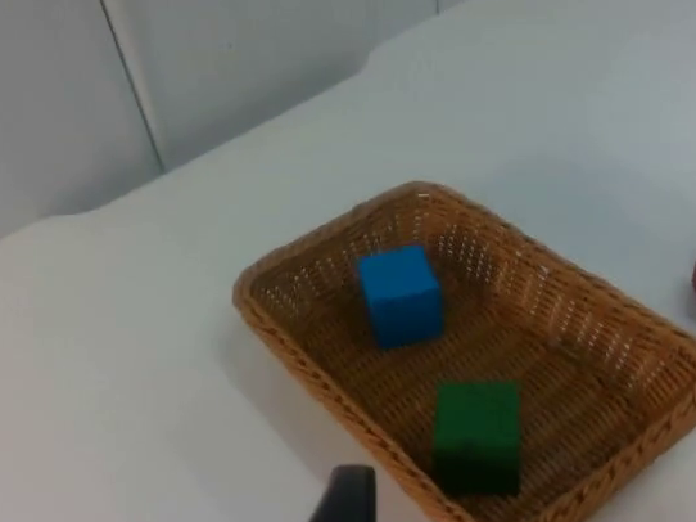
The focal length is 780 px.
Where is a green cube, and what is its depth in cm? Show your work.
Pixel: (478, 437)
Edges: (477, 383), (477, 493)
Size in the image = 493 - 383 = 110 px
Physical size ≈ 6.4 cm
Depth = focal length * physical size / size in the image = 780 * 6.4 / 110 = 45.4 cm
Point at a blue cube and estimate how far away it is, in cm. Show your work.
Pixel: (401, 286)
Edges: (392, 251), (414, 342)
Size in the image = sqrt((414 - 392)^2 + (342 - 251)^2) = 94 px
Physical size ≈ 6.8 cm
Depth = focal length * physical size / size in the image = 780 * 6.8 / 94 = 56.4 cm
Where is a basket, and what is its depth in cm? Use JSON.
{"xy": [617, 382], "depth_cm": 52.2}
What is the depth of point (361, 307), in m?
0.609
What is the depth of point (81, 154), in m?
0.757
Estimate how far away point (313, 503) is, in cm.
49.8
